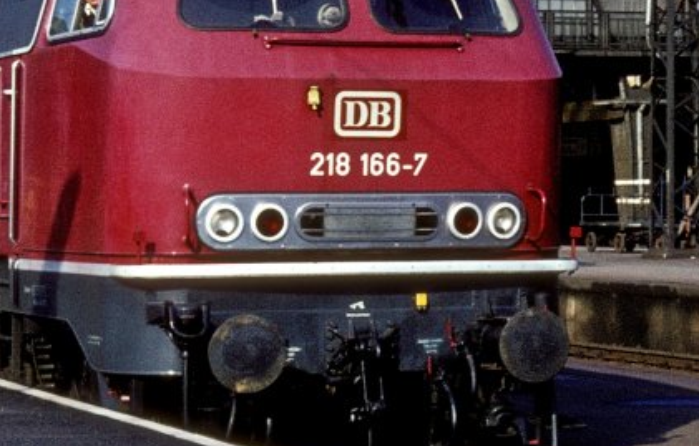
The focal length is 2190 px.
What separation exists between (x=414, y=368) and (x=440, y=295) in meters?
0.48

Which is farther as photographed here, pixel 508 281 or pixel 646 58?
pixel 646 58

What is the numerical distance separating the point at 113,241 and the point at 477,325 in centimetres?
225

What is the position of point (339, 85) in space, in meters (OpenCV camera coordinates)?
(-0.06, -0.85, 13.40)

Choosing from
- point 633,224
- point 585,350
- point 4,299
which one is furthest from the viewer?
point 633,224

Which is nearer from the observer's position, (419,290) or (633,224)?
(419,290)

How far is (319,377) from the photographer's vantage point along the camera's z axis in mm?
13017

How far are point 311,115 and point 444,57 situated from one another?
0.99m

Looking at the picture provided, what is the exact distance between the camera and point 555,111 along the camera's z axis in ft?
45.7

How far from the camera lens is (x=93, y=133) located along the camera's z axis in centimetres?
1354

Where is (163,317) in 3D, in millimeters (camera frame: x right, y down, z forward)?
(-1080, 549, 12816)

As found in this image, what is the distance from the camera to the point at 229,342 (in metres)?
12.4

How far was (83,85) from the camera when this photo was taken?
13.7m

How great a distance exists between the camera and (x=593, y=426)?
16.4m

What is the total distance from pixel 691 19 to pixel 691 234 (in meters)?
5.03

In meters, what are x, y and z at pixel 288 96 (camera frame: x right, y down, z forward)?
(-0.37, -0.77, 13.27)

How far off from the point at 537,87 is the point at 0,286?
14.3 ft

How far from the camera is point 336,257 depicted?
515 inches

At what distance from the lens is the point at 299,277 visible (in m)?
12.9

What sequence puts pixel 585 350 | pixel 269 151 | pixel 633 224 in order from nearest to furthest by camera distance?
pixel 269 151, pixel 585 350, pixel 633 224

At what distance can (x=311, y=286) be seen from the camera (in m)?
12.9

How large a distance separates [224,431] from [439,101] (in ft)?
8.89
